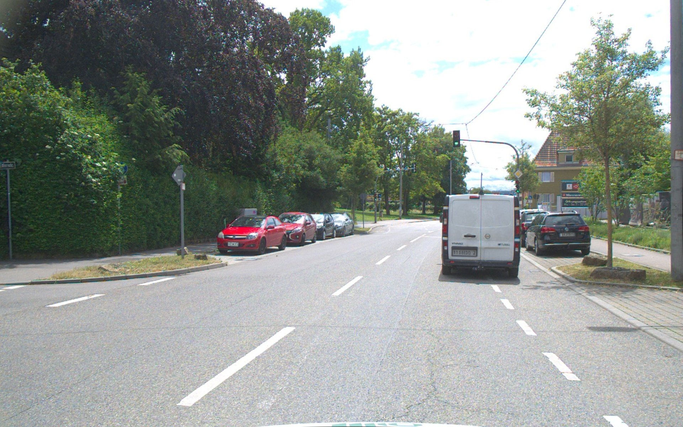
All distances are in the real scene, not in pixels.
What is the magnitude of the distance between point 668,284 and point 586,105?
15.6 feet

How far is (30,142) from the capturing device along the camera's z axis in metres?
17.6

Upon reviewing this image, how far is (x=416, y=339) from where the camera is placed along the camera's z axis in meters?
7.03

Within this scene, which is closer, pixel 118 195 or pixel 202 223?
pixel 118 195

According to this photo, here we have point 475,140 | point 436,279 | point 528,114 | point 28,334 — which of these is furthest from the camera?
point 475,140

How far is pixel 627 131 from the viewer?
1374cm

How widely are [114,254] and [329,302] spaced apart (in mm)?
12421

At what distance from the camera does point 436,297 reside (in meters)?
10.6

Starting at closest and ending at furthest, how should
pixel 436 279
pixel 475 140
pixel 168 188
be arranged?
1. pixel 436 279
2. pixel 168 188
3. pixel 475 140

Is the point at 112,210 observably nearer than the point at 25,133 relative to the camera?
No

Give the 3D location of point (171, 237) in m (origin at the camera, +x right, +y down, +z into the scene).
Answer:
(-7.03, 1.05, 23.09)

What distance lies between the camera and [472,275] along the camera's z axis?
14024 millimetres

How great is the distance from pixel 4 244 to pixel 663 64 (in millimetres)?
18706

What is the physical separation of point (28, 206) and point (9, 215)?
570mm

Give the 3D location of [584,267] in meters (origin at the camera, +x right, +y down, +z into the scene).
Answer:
(6.20, 1.43, 15.00)

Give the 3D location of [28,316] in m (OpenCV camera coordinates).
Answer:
(-5.06, 1.62, 9.13)

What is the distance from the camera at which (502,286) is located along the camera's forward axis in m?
12.2

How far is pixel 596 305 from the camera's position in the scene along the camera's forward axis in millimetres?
9781

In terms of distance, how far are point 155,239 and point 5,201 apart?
231 inches

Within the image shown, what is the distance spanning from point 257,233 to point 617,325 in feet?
49.3

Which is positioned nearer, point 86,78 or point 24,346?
point 24,346

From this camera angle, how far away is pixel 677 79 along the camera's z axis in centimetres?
1162

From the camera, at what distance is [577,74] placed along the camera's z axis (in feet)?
47.6
